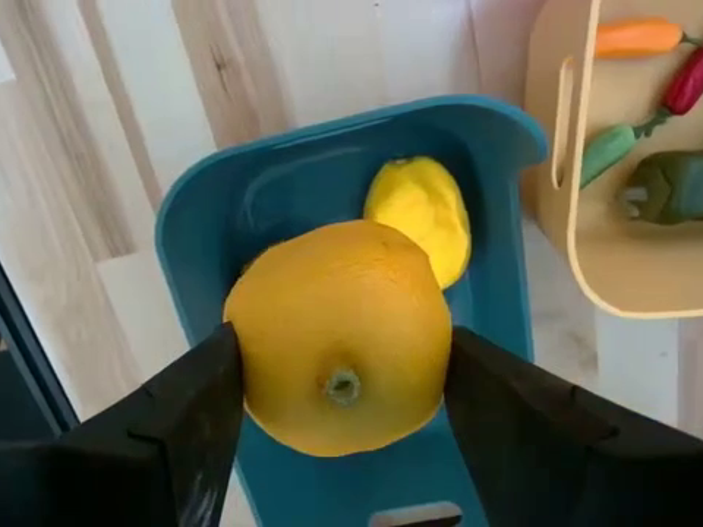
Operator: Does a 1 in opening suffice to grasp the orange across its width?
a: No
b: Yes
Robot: a
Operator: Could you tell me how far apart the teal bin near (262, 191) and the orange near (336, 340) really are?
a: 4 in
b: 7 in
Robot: b
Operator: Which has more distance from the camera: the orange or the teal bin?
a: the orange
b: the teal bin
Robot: b
